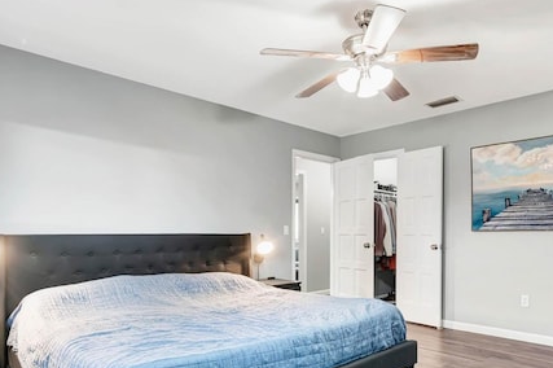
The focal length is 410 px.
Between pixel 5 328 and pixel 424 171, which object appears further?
pixel 424 171

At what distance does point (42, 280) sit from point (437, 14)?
3396mm

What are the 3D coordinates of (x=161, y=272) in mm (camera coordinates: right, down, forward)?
(-1040, 820, 3882)

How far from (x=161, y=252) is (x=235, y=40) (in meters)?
2.01

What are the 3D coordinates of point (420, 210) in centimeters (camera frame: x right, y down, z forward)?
(175, 32, 481)

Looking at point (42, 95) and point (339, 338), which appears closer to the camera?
point (339, 338)

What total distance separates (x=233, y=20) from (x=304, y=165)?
4186 millimetres

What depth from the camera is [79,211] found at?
3582 millimetres

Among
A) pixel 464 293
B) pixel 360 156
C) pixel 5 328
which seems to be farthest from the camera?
pixel 360 156

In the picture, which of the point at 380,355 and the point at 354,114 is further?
the point at 354,114

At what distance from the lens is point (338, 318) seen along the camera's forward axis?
8.43 ft

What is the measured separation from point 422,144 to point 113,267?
12.0 ft

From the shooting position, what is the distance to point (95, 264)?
3.53 metres

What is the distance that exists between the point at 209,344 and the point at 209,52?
223cm

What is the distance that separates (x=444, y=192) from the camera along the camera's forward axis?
469 cm

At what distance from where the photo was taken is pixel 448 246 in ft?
15.0

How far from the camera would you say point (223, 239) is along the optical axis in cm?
434

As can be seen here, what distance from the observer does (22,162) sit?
11.1 feet

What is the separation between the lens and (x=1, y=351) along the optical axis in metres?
3.07

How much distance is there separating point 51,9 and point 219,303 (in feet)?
7.45

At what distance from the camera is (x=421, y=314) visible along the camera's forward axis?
15.4ft

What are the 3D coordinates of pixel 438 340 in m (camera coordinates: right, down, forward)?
(1.68, 1.62, 4.04)

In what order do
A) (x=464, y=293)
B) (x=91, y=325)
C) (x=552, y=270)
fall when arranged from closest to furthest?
(x=91, y=325) < (x=552, y=270) < (x=464, y=293)
